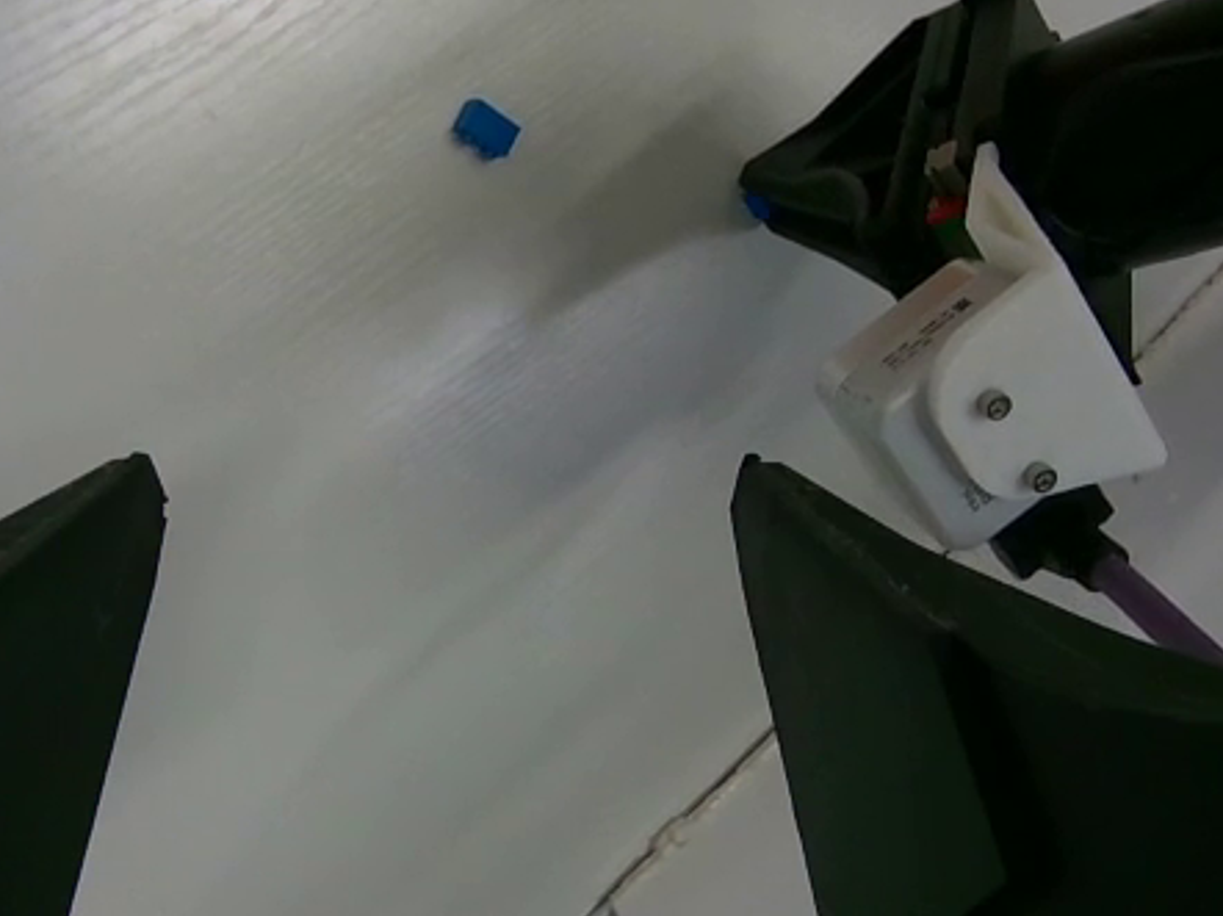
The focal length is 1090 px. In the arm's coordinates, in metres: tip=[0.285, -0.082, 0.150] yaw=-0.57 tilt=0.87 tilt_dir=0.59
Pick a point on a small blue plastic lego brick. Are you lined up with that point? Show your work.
Small blue plastic lego brick: pixel (485, 128)
Going straight down, the gripper lands at: (223, 377)
Error right in the picture ≈ 0.075 m
Error up in the picture ≈ 0.067 m
Picture right, in the arm's axes = (cos(yaw), sin(yaw)) = (cos(-0.57), sin(-0.57)) = (0.842, -0.540)
Picture up, in the arm's axes = (-sin(yaw), cos(yaw)) = (0.540, 0.842)
Move = error right × picture right + error up × picture up = 0.075 × (0.842, -0.540) + 0.067 × (0.540, 0.842) = (0.099, 0.016) m
Target = tip + move = (0.285, -0.082) + (0.099, 0.016) = (0.384, -0.066) m
Distance to move = √(0.099² + 0.016²) = 0.100 m
Lined up (within 0.02 m)? 0.100 ≥ 0.02, so no
